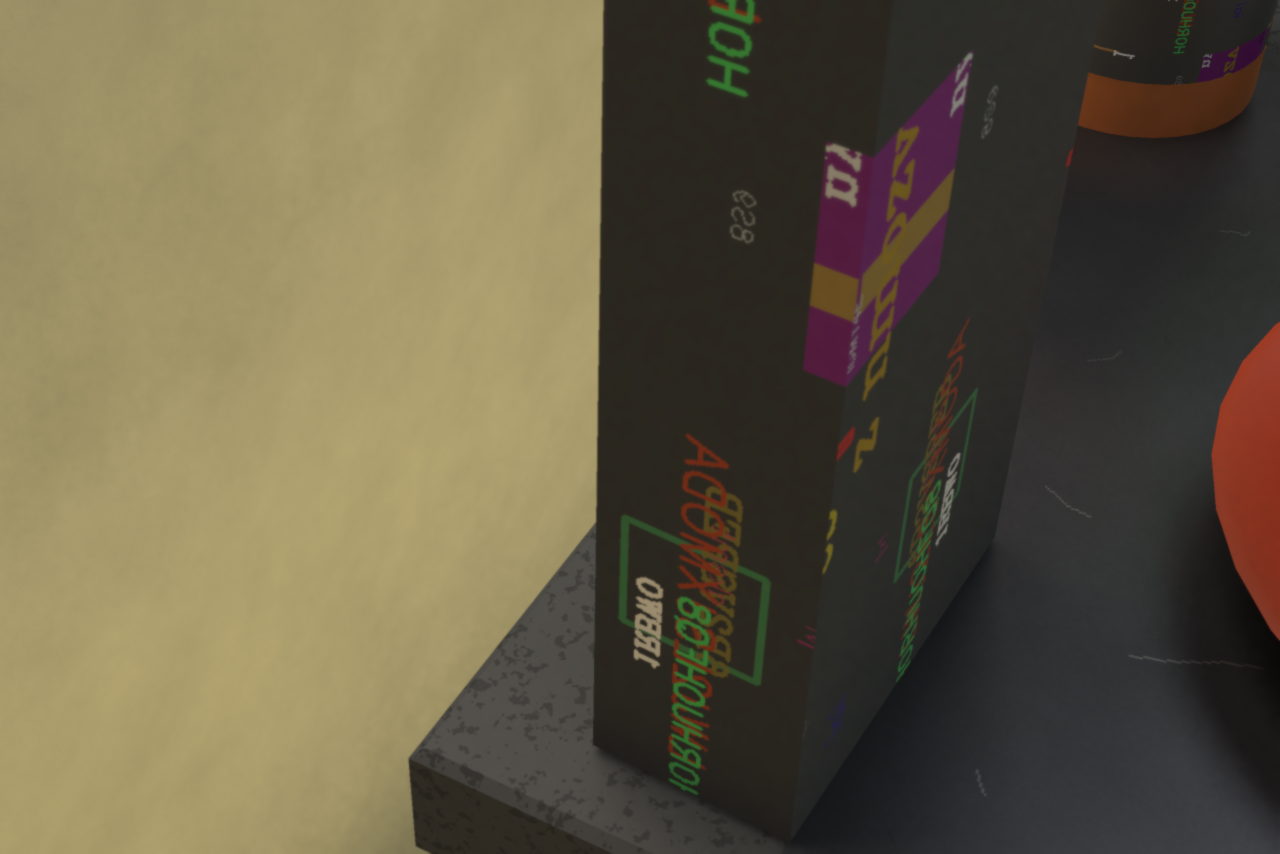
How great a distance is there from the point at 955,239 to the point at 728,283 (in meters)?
0.04

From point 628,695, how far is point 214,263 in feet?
1.45

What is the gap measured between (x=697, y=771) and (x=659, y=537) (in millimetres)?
51

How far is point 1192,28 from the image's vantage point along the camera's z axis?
47.1 cm

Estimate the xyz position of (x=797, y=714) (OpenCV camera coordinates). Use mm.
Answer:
(24, 44, 316)

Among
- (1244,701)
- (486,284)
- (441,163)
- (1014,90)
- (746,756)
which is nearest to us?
(1014,90)

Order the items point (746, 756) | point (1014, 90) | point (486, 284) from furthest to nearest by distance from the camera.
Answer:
point (486, 284), point (746, 756), point (1014, 90)

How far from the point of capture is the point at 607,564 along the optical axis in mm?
319

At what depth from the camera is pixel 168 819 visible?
0.85m

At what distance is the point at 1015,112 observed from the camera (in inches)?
11.49

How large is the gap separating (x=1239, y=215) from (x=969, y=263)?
0.630 feet

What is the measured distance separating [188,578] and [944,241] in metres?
0.56

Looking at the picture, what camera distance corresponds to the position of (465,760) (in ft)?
1.15

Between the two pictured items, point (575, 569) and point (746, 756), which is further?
point (575, 569)

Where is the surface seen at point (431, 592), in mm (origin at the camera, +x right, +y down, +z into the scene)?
(-103, 82, 1012)

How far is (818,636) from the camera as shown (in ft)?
1.00

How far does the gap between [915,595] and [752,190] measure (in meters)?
0.11

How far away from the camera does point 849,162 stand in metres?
0.25

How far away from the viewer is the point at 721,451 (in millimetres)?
290

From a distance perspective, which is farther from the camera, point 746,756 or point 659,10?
point 746,756

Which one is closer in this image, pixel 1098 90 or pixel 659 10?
pixel 659 10

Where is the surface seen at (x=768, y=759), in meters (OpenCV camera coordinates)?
(0.020, 0.053, 0.327)

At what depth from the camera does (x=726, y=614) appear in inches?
12.23
